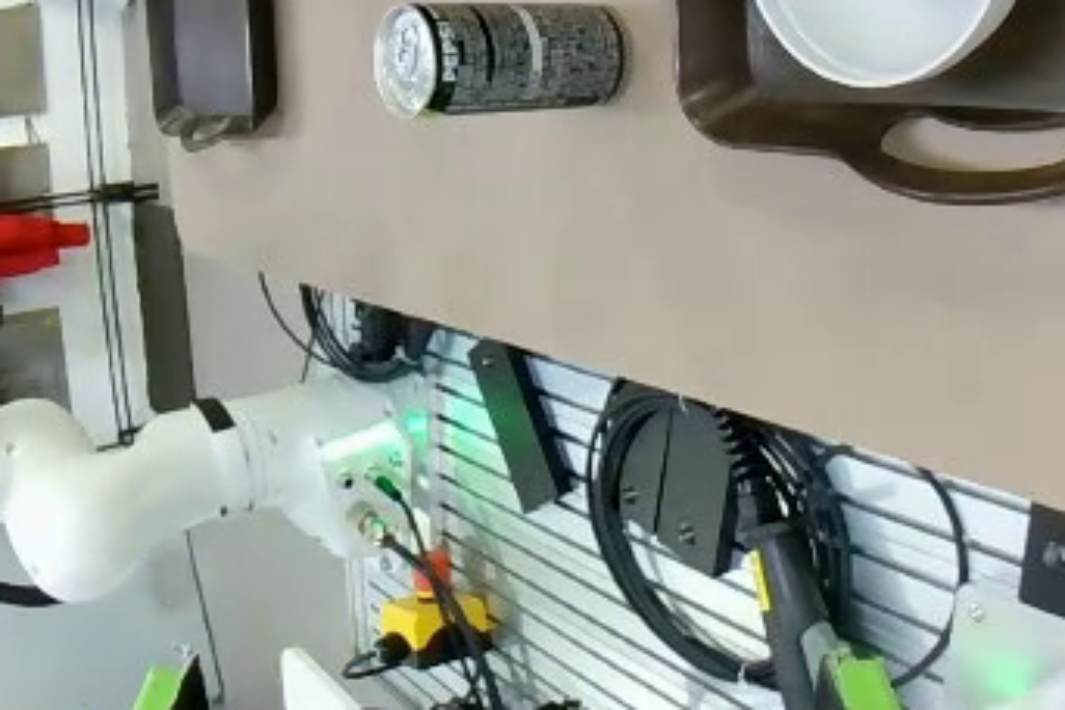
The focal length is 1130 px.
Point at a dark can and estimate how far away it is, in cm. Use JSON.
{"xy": [443, 57], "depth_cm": 47.4}
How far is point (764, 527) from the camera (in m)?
0.66
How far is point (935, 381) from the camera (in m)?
0.42
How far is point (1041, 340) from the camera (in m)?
0.38
